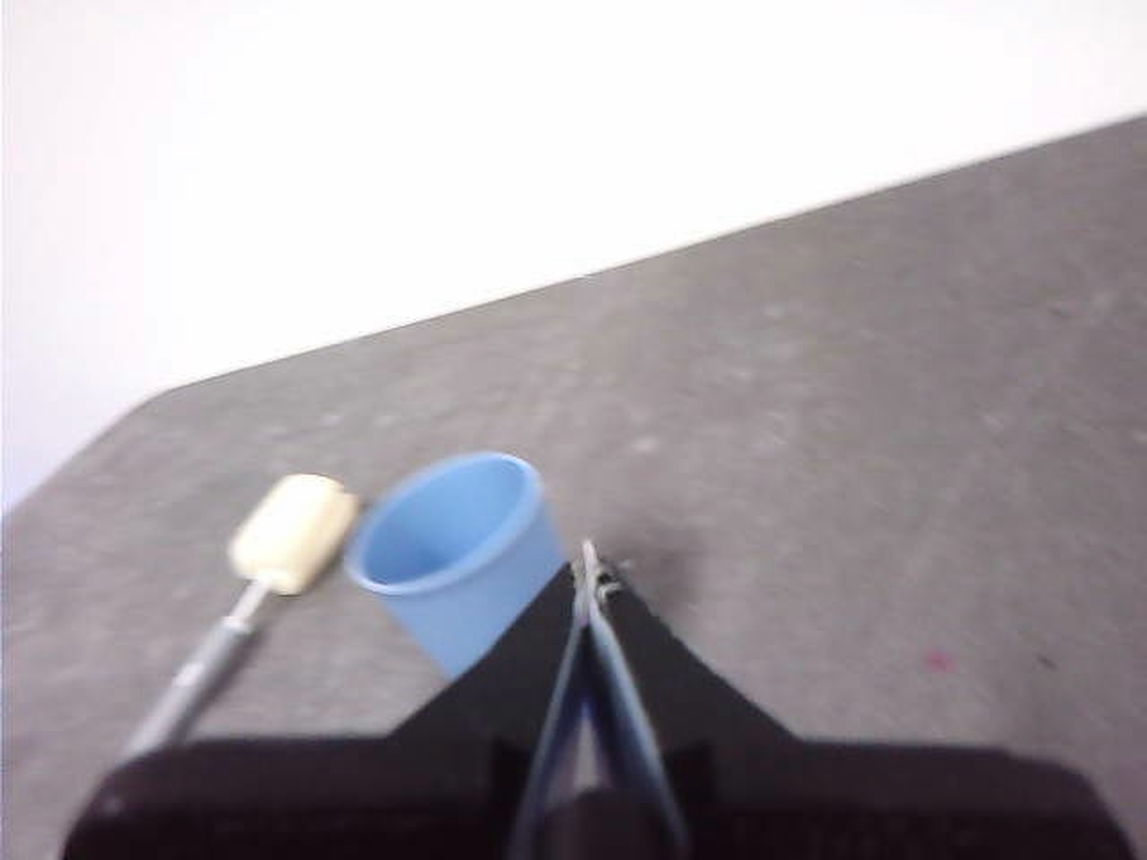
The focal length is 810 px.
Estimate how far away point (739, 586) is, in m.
0.381
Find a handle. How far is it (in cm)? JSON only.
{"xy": [221, 649], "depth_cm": 47.0}
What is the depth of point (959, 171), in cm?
67.8
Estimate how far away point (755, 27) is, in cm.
64.8
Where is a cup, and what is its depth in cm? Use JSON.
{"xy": [439, 550], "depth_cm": 36.7}
